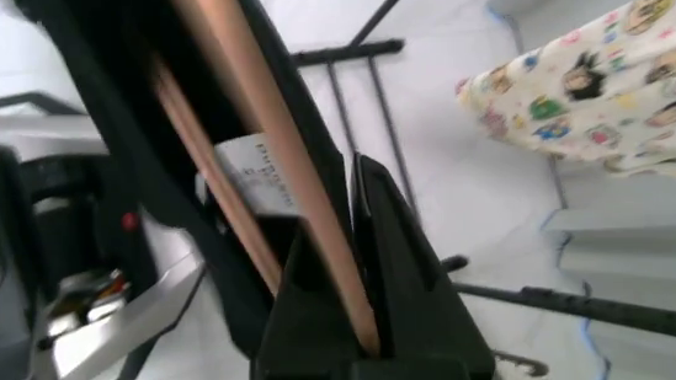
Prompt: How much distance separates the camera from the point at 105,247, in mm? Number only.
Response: 762

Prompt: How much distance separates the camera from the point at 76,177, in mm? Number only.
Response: 753

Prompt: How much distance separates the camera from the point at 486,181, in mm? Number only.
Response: 1368

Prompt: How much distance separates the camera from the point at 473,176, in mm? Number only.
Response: 1352

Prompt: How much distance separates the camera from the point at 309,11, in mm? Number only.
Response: 1212

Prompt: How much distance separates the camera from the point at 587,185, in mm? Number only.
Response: 1367

